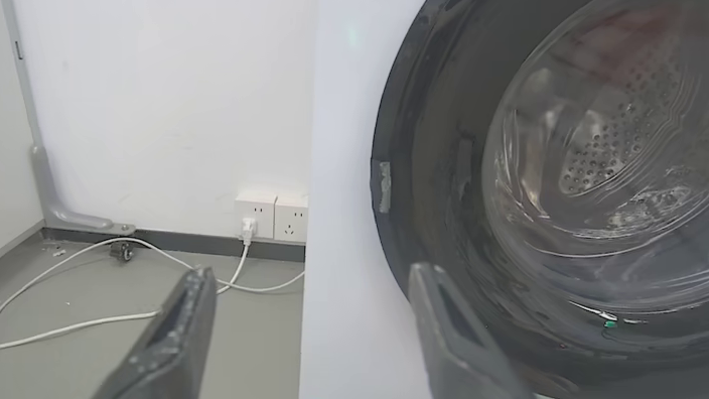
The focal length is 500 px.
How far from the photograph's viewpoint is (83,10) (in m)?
1.014

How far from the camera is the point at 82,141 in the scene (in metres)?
1.135

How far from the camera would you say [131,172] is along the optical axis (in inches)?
46.02

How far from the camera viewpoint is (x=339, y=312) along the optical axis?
1.740ft

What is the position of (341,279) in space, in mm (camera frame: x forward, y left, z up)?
(511, 13, -84)

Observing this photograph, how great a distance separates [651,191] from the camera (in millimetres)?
489

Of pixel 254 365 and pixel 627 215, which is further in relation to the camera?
pixel 254 365

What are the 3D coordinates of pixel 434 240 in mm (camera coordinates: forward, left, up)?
(458, -73, -38)

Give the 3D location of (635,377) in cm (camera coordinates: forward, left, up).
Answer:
(48.9, -28.2, -17.8)

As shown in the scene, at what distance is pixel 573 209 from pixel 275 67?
2.385 feet

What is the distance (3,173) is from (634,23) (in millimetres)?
1158

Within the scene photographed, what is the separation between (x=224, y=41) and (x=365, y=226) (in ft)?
2.328

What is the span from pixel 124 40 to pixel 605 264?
991 mm

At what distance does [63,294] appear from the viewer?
3.385 ft

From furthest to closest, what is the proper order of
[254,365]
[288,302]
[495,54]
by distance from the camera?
1. [288,302]
2. [254,365]
3. [495,54]

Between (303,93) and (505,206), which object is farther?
(303,93)

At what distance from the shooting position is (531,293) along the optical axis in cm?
48.6

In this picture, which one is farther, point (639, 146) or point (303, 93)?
point (303, 93)

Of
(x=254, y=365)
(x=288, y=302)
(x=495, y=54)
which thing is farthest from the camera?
(x=288, y=302)

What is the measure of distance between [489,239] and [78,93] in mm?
1002

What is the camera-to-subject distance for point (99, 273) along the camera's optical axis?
1.119 m

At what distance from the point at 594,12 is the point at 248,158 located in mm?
854

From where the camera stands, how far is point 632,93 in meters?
0.450
